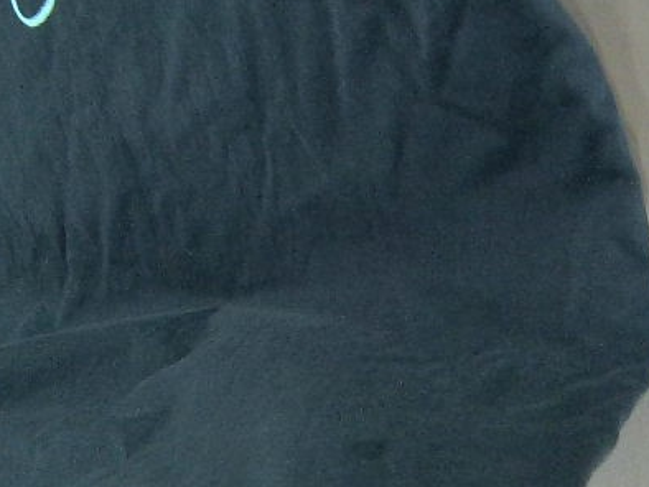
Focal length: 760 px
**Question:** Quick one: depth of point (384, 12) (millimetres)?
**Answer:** ~292 millimetres

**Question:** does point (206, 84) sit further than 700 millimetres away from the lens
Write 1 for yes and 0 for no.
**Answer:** 0

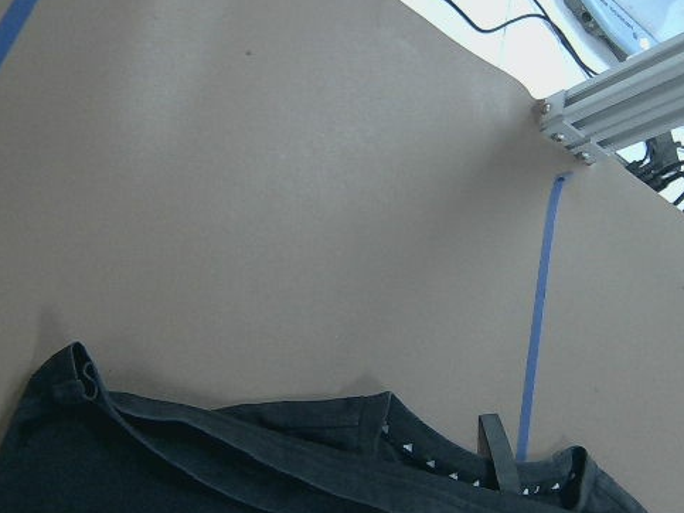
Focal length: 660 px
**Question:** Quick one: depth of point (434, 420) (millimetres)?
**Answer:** ~426 millimetres

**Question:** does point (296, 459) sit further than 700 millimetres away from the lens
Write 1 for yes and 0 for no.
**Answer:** 0

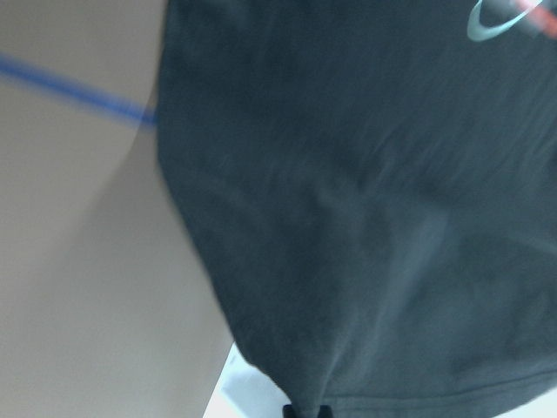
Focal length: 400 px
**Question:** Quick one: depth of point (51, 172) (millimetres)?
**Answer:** ~270 millimetres

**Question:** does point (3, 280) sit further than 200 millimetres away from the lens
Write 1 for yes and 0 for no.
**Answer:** 1

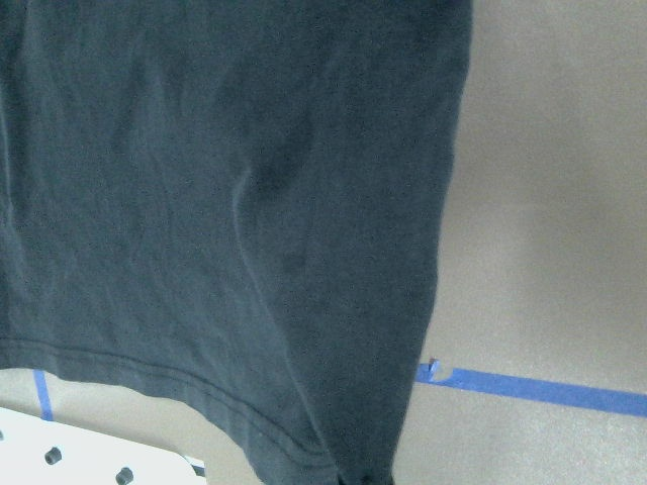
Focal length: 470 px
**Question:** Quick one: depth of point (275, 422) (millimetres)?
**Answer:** ~242 millimetres

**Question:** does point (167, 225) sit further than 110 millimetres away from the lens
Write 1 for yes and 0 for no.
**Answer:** 1

